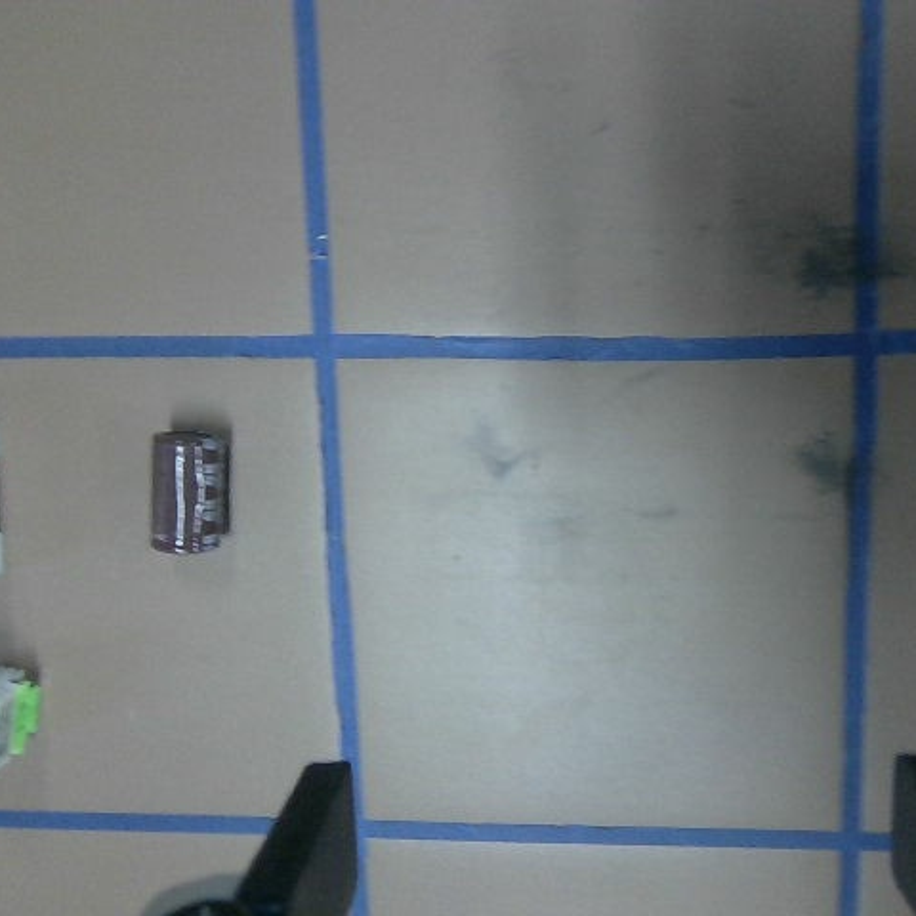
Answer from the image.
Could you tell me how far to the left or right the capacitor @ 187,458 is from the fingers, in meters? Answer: Left 0.172 meters.
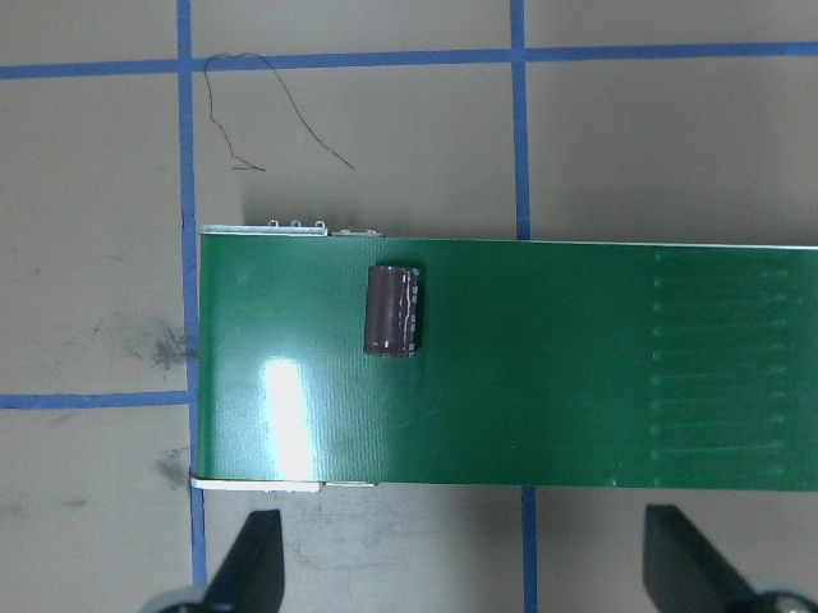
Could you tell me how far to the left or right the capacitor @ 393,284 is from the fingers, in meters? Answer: Left 0.024 meters.
